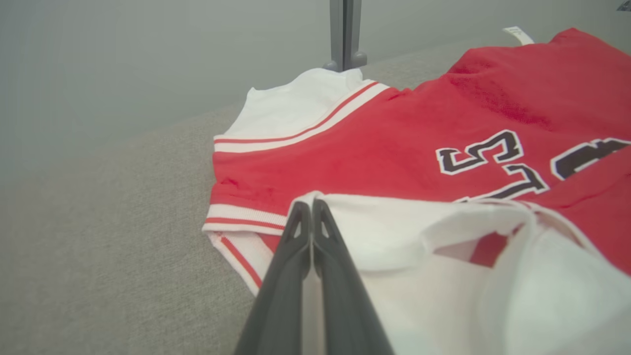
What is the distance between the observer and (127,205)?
0.567 feet

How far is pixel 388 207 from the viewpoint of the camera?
13.6cm

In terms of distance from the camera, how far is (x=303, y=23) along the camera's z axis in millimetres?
461

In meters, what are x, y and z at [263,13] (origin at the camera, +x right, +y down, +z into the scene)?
(-0.094, -0.318, 0.424)

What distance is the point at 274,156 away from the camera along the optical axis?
171 mm

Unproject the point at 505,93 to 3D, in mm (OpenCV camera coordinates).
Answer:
(146, -74, 180)

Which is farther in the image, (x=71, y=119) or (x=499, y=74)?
(x=71, y=119)

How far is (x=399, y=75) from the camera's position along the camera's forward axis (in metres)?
0.256

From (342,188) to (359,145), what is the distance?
4.0 cm

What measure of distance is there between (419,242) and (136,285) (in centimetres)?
16.0

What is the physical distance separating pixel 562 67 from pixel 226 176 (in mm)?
296

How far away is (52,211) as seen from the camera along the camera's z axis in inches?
7.02

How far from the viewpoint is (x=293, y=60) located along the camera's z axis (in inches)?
20.00

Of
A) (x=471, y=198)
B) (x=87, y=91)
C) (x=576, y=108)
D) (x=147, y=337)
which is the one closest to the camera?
(x=147, y=337)

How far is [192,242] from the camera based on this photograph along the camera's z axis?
5.87 inches

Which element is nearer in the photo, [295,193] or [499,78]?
[295,193]

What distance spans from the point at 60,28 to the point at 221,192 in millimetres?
446

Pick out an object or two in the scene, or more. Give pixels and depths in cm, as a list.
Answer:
- grey post (344, 35): 52.1 cm
- garment (394, 148): 16.6 cm
